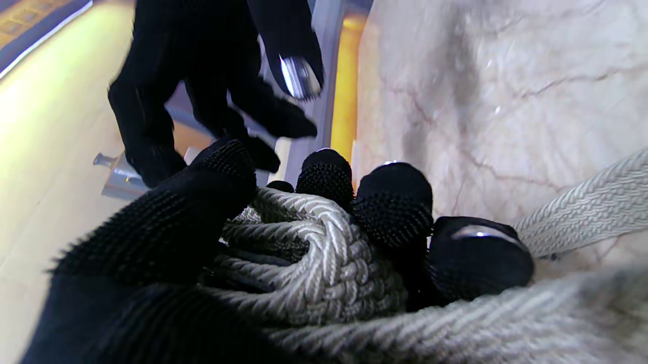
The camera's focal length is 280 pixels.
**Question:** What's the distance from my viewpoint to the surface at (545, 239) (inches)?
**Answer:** Approximately 6.2 in

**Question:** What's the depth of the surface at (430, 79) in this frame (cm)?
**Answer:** Approximately 34.1 cm

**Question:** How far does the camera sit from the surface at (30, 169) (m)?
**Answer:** Approximately 0.390 m

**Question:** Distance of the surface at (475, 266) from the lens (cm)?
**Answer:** Approximately 6.5 cm

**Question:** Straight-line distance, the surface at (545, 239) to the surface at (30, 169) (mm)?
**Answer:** Approximately 593 mm

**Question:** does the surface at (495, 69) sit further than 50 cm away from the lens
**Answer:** No

